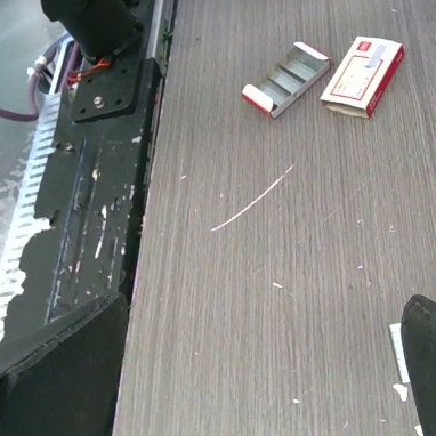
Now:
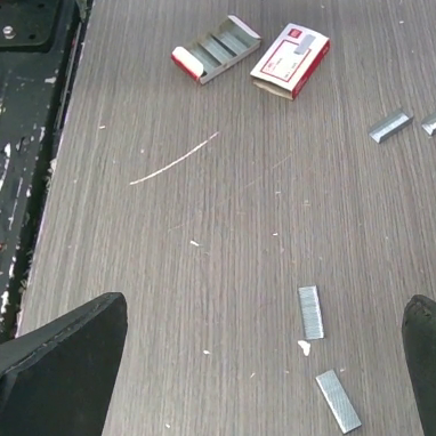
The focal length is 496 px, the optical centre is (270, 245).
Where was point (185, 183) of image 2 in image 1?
[264, 222]
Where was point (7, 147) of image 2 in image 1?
[103, 209]
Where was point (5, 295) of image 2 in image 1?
hidden
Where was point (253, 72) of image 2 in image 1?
[324, 96]
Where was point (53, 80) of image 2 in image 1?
[138, 139]
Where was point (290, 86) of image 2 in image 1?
[363, 103]
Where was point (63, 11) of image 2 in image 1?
[144, 72]
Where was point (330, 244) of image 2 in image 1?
[422, 272]
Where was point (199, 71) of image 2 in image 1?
[269, 105]
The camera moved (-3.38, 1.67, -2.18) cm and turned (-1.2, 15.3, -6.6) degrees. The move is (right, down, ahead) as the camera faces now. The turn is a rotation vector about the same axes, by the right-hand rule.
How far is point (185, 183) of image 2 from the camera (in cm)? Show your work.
Same point in image 1: (264, 222)
Lens distortion: small
Without the rotation = (264, 222) rotated by (1.2, -15.3, 6.6) degrees = (132, 202)
Shift in x = 132 − 185 = -53 px
Pixels from centre = 132 − 270 = -138 px
Depth = (focal length × move right − pixels from centre × move ahead) ÷ shift = (496 × (-3.38) − (-138) × (-2.18)) ÷ (-53) = (-1676.48 − 300.84) ÷ (-53) = -1977.32 ÷ (-53) = 37.3 cm
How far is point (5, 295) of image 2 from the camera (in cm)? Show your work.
Same point in image 1: hidden, so can't triangulate
Depth by eye ≈ 33.8 cm
